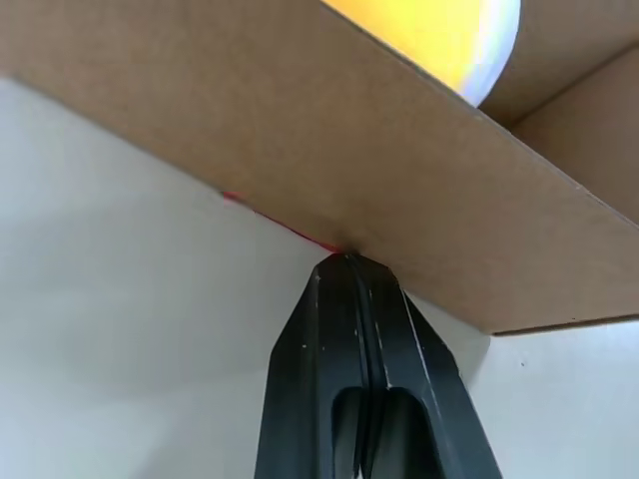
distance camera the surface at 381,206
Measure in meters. about 0.076 m
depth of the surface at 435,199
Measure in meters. about 0.070 m
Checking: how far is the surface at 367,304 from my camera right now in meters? about 0.069 m
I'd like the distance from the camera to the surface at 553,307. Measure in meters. about 0.088 m
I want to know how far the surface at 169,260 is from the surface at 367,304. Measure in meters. about 0.046 m
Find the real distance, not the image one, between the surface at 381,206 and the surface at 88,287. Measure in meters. about 0.063 m
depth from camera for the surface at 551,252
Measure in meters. about 0.072 m
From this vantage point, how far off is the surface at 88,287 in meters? about 0.082 m
